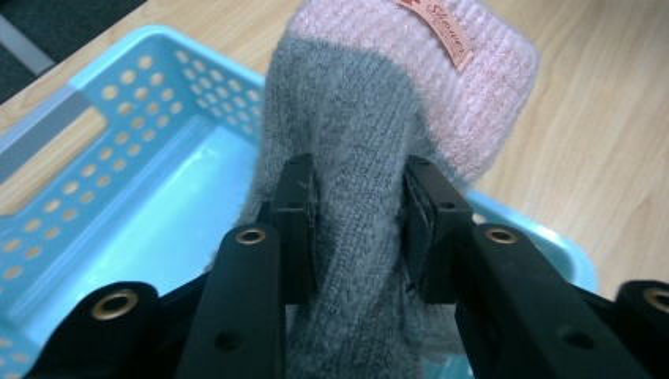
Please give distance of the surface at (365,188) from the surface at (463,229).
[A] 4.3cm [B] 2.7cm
[B] 2.7cm

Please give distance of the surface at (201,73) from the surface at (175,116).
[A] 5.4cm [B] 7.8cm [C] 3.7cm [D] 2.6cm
[A] 5.4cm

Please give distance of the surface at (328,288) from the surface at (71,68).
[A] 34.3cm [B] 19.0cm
[A] 34.3cm

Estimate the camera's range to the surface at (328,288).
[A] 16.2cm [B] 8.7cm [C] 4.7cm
[B] 8.7cm

